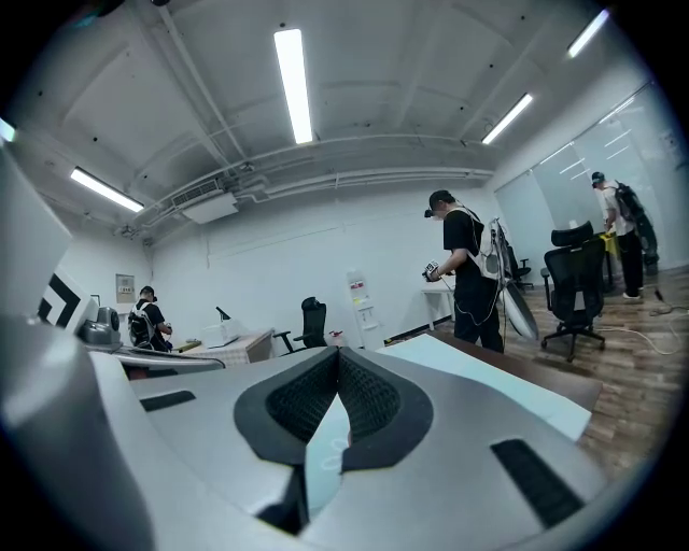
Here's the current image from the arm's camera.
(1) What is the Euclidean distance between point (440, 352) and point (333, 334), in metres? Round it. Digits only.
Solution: 1.79
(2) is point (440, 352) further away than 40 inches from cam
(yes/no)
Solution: no
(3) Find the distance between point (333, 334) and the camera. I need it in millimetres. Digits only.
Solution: 2197
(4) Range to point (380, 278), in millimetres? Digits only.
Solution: 2613
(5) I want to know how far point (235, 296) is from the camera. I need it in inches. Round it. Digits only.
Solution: 97
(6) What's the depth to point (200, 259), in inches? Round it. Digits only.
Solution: 98
